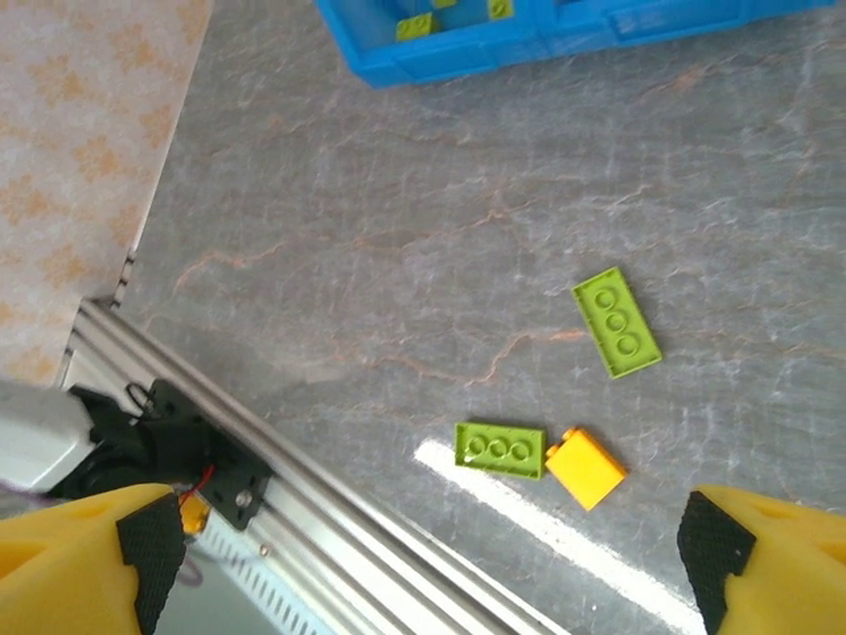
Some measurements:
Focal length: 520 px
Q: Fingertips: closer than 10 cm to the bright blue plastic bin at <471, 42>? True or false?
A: false
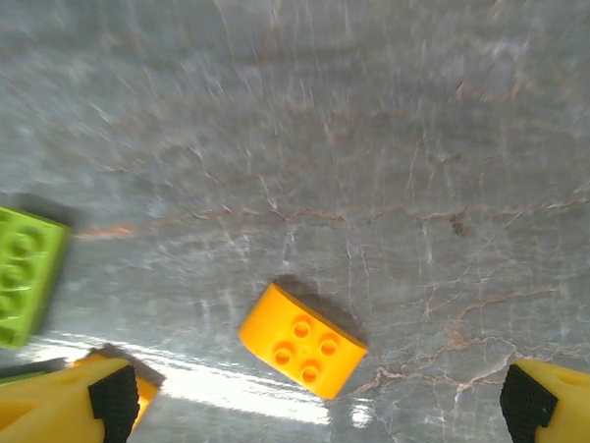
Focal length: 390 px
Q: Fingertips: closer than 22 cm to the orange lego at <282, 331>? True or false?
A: true
